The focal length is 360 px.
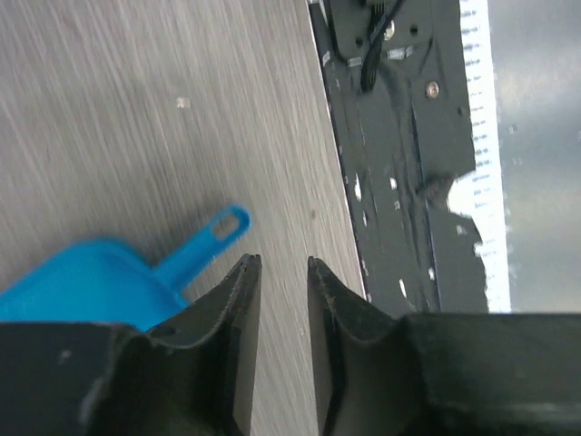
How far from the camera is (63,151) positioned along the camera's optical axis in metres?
0.227

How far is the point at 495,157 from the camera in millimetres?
282

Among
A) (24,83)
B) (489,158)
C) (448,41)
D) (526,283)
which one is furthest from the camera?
(526,283)

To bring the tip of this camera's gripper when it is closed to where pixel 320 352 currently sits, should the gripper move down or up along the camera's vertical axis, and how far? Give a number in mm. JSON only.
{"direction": "down", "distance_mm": 23}

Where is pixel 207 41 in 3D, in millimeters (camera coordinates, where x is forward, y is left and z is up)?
(228, 54, 115)

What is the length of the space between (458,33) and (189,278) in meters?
0.259

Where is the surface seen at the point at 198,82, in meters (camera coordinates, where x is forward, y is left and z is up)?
(0.232, 0.061, 0.090)

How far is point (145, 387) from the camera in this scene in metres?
0.041

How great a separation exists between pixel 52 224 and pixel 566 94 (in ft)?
1.296

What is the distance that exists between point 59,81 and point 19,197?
0.079 meters

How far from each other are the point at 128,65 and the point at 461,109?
23.5cm

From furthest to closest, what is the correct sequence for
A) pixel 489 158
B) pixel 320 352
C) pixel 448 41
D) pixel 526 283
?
pixel 526 283 → pixel 489 158 → pixel 448 41 → pixel 320 352

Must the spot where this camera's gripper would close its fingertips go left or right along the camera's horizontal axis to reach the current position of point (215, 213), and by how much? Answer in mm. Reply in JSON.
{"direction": "left", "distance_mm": 50}

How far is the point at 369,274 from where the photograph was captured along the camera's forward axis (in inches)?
11.27

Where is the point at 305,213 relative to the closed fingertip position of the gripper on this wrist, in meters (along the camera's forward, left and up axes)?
(0.116, -0.014, 0.023)

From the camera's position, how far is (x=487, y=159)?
0.281 m

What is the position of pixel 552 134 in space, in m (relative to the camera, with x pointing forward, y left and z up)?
(0.286, -0.212, 0.069)

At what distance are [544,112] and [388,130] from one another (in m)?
0.133

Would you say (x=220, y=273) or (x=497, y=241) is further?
(x=497, y=241)

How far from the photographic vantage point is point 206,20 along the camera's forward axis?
8.85 inches

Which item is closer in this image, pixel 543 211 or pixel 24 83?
pixel 24 83

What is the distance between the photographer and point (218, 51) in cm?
23.0

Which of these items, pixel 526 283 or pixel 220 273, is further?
pixel 526 283

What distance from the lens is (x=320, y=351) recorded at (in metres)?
0.110

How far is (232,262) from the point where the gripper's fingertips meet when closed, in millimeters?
122

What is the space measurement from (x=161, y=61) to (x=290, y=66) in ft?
0.276

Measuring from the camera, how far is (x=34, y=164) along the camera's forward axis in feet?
0.743
